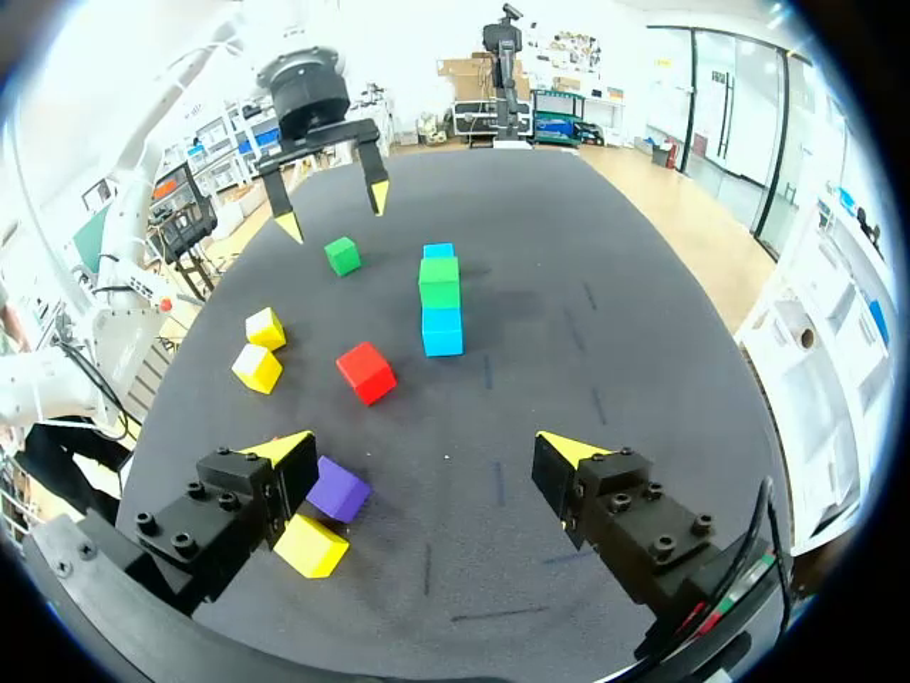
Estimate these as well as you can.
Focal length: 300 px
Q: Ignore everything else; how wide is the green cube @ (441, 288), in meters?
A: around 0.029 m
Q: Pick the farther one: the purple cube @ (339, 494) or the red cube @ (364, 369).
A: the red cube
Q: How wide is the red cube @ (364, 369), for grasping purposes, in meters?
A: around 0.031 m
